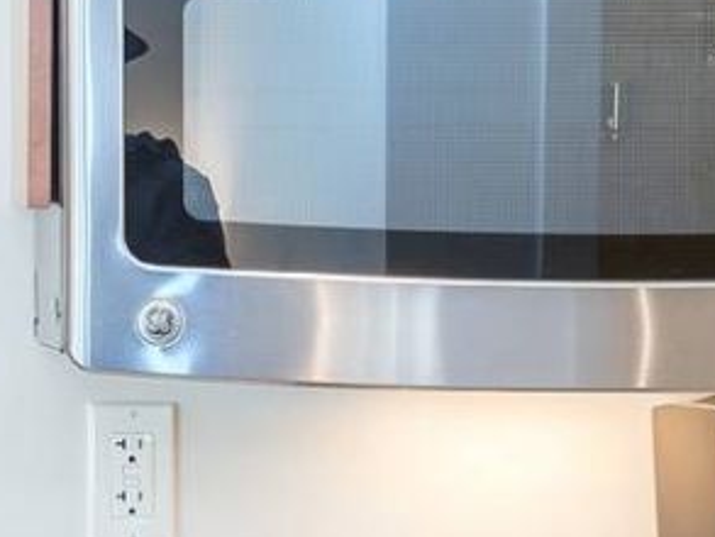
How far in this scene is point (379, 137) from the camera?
138 cm

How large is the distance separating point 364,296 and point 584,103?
0.60ft

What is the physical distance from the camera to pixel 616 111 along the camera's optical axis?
140cm

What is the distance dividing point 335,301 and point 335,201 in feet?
0.20

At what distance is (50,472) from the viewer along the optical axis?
1686 millimetres

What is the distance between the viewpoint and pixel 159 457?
1692 millimetres

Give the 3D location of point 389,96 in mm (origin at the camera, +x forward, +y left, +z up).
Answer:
(1376, -16, 108)

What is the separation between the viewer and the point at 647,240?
1.40 m

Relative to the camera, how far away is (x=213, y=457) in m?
1.72

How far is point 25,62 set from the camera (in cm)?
147

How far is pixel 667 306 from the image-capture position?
1405 millimetres

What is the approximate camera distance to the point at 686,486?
1625 millimetres

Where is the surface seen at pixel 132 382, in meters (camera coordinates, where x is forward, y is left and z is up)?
(1.68, 0.18, -0.09)

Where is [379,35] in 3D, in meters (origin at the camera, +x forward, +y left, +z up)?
(1.37, -0.01, 0.15)
